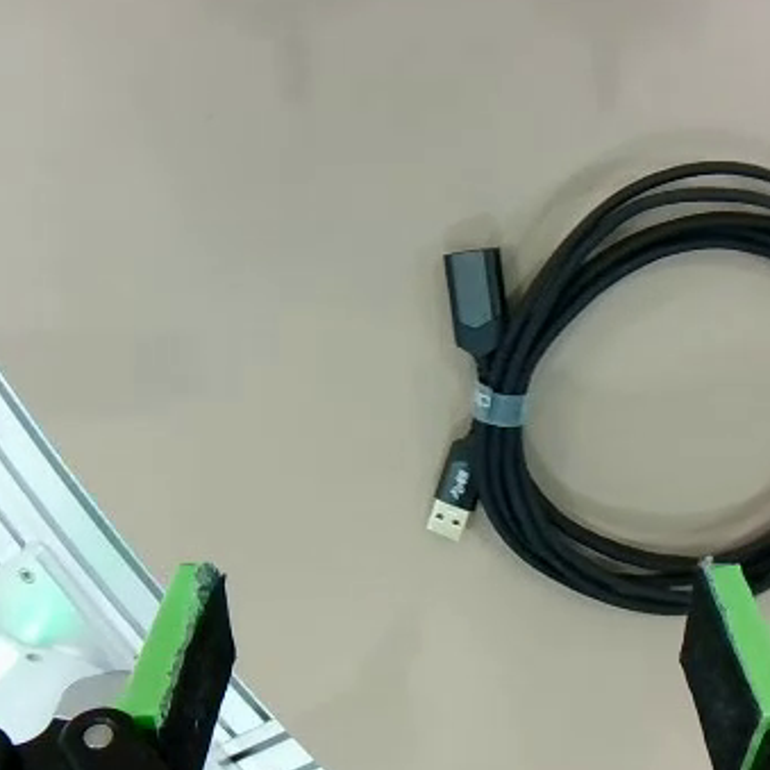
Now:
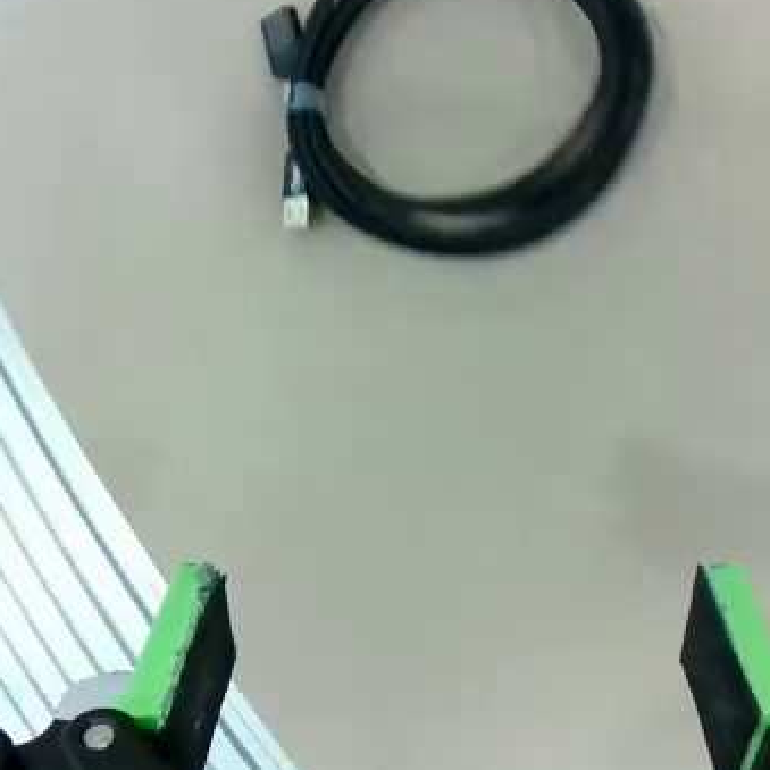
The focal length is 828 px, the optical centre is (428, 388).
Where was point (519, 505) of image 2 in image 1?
[246, 12]
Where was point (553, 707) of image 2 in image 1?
[292, 272]
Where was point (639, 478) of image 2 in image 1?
out of view
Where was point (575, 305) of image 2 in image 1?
out of view
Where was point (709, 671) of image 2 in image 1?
on the gripper
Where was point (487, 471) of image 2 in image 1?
out of view
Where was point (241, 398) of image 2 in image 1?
out of view
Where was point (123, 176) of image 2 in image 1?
out of view
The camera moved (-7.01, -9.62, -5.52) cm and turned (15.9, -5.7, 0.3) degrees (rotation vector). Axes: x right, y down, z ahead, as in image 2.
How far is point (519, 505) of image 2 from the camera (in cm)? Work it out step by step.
Match in image 1: (246, 12)
Lens distortion: too large to triangulate
Depth ≈ 32.9 cm
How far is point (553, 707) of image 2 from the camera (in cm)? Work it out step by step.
Match in image 1: (292, 272)
Lens distortion: too large to triangulate
Depth ≈ 32.7 cm
